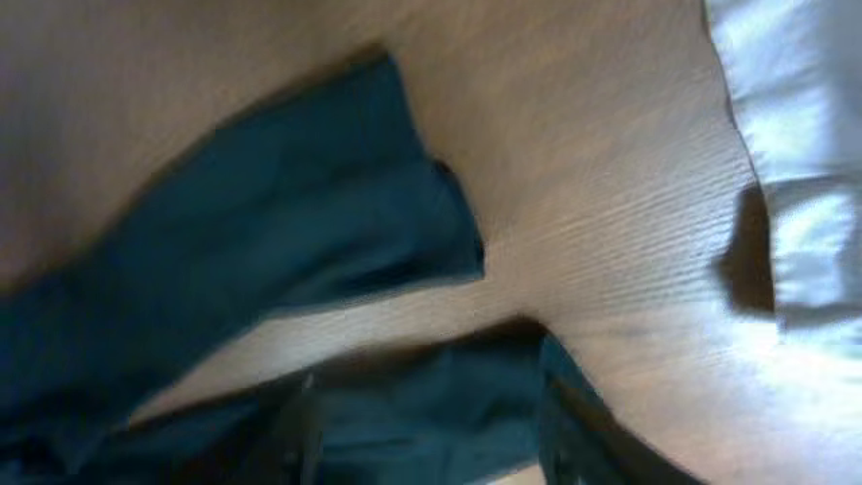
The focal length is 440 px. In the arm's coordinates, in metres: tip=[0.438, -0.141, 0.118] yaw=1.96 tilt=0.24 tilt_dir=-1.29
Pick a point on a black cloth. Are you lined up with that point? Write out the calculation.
Black cloth: pixel (310, 214)
Going straight down, the gripper lands at: (491, 213)
Error right in the picture ≈ -0.094 m
Error up in the picture ≈ -0.008 m
Picture right, in the arm's axes = (cos(yaw), sin(yaw)) = (cos(1.96), sin(1.96)) = (-0.379, 0.925)
Picture up, in the arm's axes = (-sin(yaw), cos(yaw)) = (-0.925, -0.379)
Move = error right * picture right + error up * picture up = -0.094 * (-0.379, 0.925) + (-0.008) * (-0.925, -0.379) = (0.043, -0.084) m
Target = tip + move = (0.438, -0.141) + (0.043, -0.084) = (0.481, -0.225) m
Length of the move = sqrt(0.043^2 + (-0.084)^2) = 0.094 m
Lined up (within 0.02 m)? 0.094 >= 0.02, so no
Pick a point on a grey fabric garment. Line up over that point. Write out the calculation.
Grey fabric garment: pixel (788, 41)
Going straight down, the gripper lands at: (491, 213)
Error right in the picture ≈ 0.098 m
Error up in the picture ≈ 0.075 m
Picture right, in the arm's axes = (cos(yaw), sin(yaw)) = (cos(1.96), sin(1.96)) = (-0.379, 0.925)
Picture up, in the arm's axes = (-sin(yaw), cos(yaw)) = (-0.925, -0.379)
Move = error right * picture right + error up * picture up = 0.098 * (-0.379, 0.925) + 0.075 * (-0.925, -0.379) = (-0.107, 0.062) m
Target = tip + move = (0.438, -0.141) + (-0.107, 0.062) = (0.331, -0.079) m
Length of the move = sqrt((-0.107)^2 + 0.062^2) = 0.124 m
Lined up already (within 0.02 m)? 0.124 >= 0.02, so no
